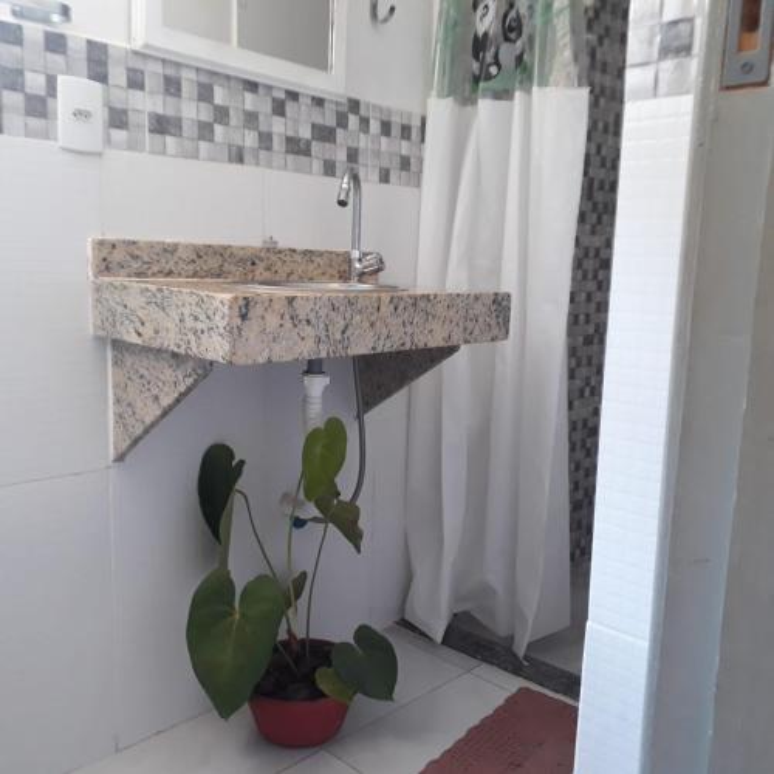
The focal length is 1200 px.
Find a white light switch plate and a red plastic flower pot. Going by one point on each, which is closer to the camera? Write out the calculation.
White light switch plate: pixel (79, 115), depth ≈ 202.9 cm
Red plastic flower pot: pixel (297, 720), depth ≈ 226.4 cm
Comparison: 202.9 < 226.4
Closer to the camera: white light switch plate
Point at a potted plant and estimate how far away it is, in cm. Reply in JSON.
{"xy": [273, 604], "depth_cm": 210.8}
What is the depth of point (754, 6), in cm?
121.7
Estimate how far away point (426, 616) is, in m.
2.74
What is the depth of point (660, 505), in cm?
127.9
